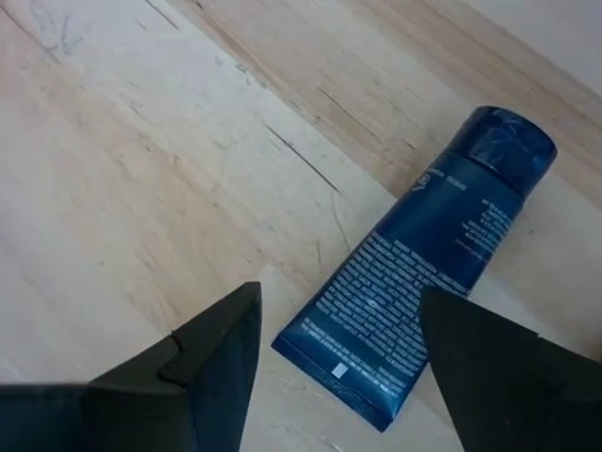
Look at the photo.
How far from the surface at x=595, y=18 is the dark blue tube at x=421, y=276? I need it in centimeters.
13.8
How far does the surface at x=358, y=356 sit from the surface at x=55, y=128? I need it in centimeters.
15.8
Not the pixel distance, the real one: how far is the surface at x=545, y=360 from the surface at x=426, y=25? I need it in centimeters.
15.3
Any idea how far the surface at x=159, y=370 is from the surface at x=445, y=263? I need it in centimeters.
9.6
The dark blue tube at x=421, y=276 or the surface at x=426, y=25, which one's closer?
dark blue tube at x=421, y=276
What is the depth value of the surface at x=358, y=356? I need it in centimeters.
13.8
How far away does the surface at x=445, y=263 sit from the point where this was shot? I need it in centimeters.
12.9
